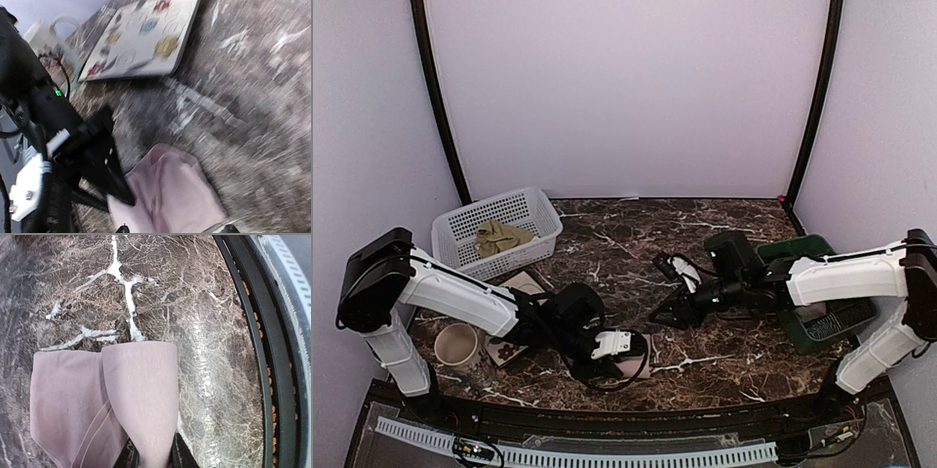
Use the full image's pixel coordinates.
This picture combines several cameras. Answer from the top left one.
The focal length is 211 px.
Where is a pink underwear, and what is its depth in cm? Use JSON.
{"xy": [169, 197], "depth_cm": 22.1}
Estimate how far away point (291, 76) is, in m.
0.21
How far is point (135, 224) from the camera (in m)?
0.20
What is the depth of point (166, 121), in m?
0.26
